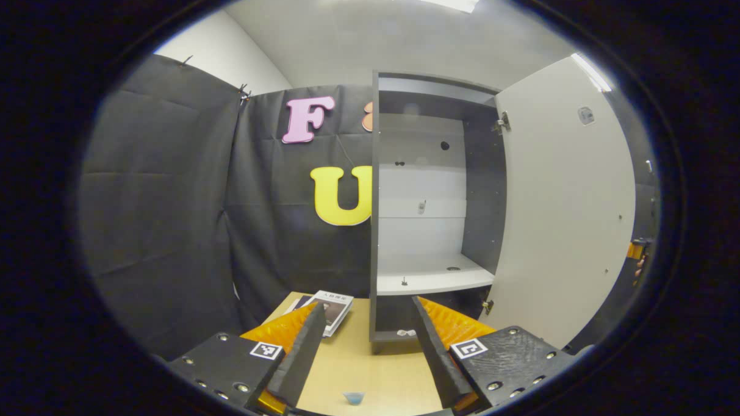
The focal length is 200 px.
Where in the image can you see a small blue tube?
(353, 398)

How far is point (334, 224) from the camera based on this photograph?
23.2cm

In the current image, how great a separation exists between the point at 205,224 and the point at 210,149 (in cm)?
11.6

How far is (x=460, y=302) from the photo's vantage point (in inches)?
6.13

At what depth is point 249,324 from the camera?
0.704 feet

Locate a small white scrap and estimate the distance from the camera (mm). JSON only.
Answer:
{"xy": [408, 332], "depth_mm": 123}

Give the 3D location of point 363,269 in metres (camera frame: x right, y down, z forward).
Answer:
(-0.008, 0.089, 0.237)

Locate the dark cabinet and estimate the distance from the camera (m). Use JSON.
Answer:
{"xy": [435, 199], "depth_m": 0.179}

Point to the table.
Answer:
(379, 370)

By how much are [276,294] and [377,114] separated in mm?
279

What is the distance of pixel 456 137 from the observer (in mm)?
178

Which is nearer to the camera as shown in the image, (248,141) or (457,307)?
(457,307)

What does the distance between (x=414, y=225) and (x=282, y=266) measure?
0.601ft

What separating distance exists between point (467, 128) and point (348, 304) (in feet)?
0.791

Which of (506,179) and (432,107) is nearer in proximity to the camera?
(506,179)

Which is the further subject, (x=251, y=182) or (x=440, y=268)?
(x=251, y=182)

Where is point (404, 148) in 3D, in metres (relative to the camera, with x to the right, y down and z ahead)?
(0.034, -0.066, 0.180)

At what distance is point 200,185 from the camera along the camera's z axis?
17.7cm

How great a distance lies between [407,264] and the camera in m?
0.159

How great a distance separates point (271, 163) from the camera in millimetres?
235

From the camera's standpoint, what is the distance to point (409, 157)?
0.180m
